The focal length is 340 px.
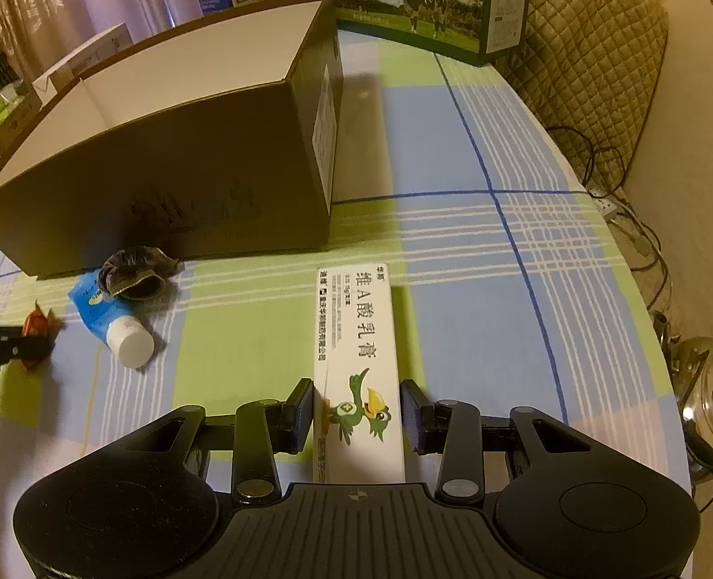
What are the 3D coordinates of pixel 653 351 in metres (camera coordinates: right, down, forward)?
(0.195, 0.038, 0.165)

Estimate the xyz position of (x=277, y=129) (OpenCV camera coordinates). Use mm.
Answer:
(-36, -75, 148)

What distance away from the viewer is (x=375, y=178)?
0.855 feet

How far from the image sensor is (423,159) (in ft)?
0.882

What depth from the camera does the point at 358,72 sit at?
0.364m

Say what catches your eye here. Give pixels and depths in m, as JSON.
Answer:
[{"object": "cloth", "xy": [136, 270], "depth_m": 0.198}, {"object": "white ointment carton", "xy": [358, 363], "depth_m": 0.139}, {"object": "milk carton case", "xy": [428, 13], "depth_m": 0.338}, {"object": "box", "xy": [170, 167], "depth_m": 0.162}, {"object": "tube", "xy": [110, 317], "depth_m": 0.191}]

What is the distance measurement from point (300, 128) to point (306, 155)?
0.056 ft

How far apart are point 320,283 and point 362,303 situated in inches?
0.89

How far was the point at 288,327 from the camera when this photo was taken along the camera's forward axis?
0.665 feet

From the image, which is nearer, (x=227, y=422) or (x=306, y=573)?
(x=306, y=573)

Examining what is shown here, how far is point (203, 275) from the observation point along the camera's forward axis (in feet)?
0.756

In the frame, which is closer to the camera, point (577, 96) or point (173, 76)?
point (173, 76)

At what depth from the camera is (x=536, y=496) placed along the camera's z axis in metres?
0.050

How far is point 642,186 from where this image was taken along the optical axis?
58.9 centimetres

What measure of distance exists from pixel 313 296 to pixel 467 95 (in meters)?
0.279

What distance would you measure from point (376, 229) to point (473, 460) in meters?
0.186

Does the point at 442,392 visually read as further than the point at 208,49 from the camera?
No

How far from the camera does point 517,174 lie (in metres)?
0.254
